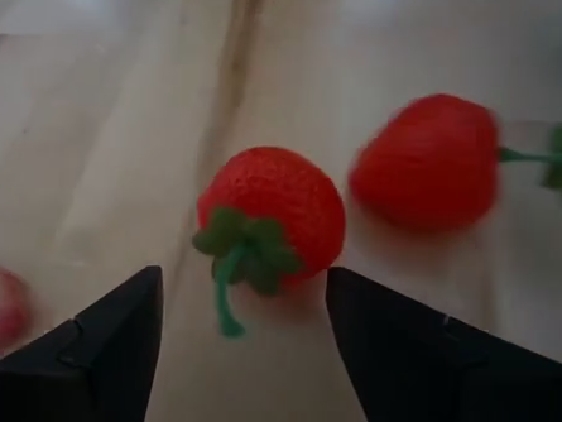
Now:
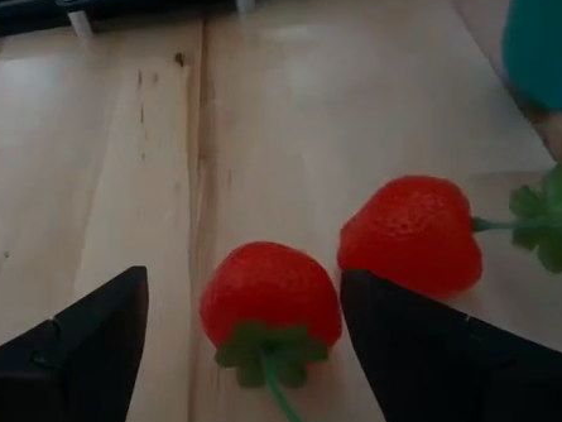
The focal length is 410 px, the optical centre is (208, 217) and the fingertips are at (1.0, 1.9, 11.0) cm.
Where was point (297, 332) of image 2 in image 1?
[279, 234]
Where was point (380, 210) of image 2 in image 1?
[401, 128]
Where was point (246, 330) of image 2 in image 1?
[231, 219]
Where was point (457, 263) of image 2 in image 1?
[472, 192]
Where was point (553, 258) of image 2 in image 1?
out of view
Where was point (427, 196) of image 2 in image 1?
[454, 119]
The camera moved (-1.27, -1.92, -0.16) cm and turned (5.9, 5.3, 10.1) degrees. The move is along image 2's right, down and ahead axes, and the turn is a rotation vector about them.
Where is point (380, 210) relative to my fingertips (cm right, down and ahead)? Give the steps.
Match in image 1: (401, 128)
Lens distortion: small
With the camera's turn undone = (401, 128) rotated by (-5.9, -5.3, -10.1) degrees = (340, 146)
Shift in y = 146 - 210 = -64 px
Pixels from centre = 146 - 217 = -71 px
Depth = (focal length × move down - pixels from centre × move ahead) / shift = (410 × (-1.92) - (-71) × (-0.16)) / (-64) = (-787.2 - 11.36) / (-64) = -798.56 / (-64) = 12.5 cm
Right of the camera = (x - centre x) × depth / focal length = (380 - 208) × 12.5 / 410 = 5.2 cm
Down from the camera = (y - centre y) × depth / focal length = (210 - 217) × 12.5 / 410 = -0.2 cm
From the fingertips = (right, down, depth) - fingertips = (5.2, -0.2, 12.5) - (1.0, 1.9, 11.0) = (4.2, -2.1, 1.5) cm
Between the fingers? no
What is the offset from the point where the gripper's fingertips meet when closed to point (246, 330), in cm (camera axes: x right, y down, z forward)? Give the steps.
Match in image 1: (231, 219)
Lens distortion: small
With the camera's turn undone = (231, 219) rotated by (-5.9, -5.3, -10.1) degrees = (197, 260)
Shift in y = 260 - 330 = -70 px
Pixels from centre = 260 - 217 = 43 px
Depth = (focal length × move down - pixels from centre × move ahead) / shift = (410 × (-1.92) - 43 × (-0.16)) / (-70) = (-787.2 - (-6.88)) / (-70) = -780.32 / (-70) = 11.1 cm
Right of the camera = (x - centre x) × depth / focal length = (246 - 208) × 11.1 / 410 = 1.0 cm
Down from the camera = (y - centre y) × depth / focal length = (330 - 217) × 11.1 / 410 = 3.1 cm
From the fingertips = (right, down, depth) - fingertips = (1.0, 3.1, 11.1) - (1.0, 1.9, 11.0) = (0.0, 1.2, 0.1) cm
Between the fingers? maybe
